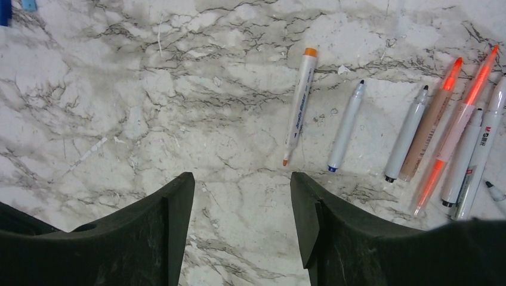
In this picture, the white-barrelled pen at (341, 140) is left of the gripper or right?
Right.
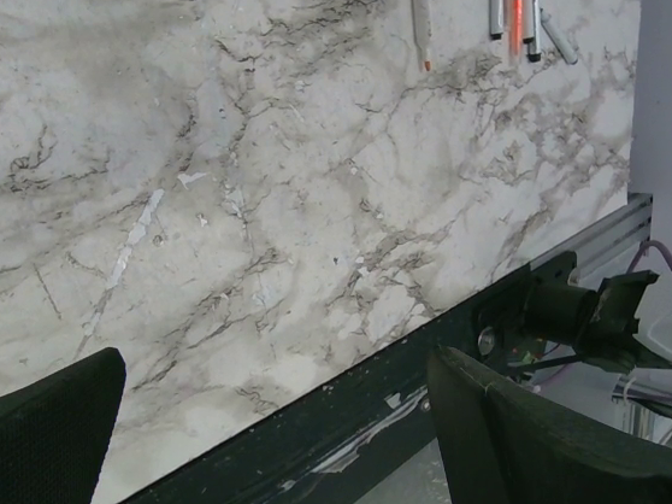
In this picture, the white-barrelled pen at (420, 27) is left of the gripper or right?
Right.
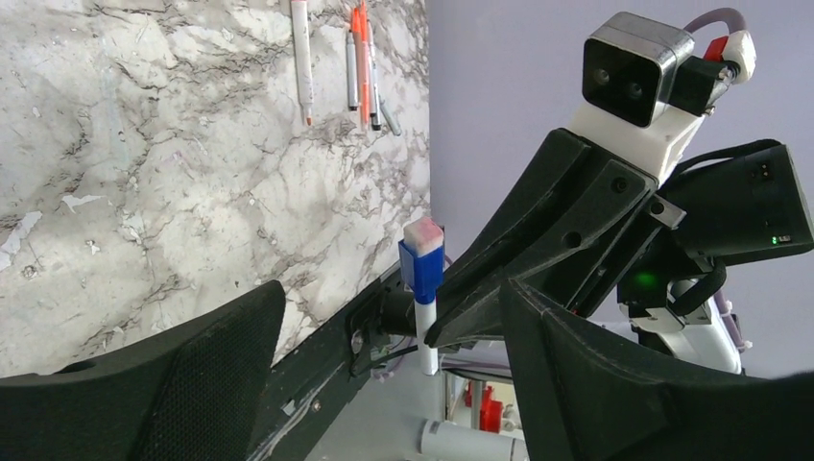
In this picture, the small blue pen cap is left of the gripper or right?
Right.
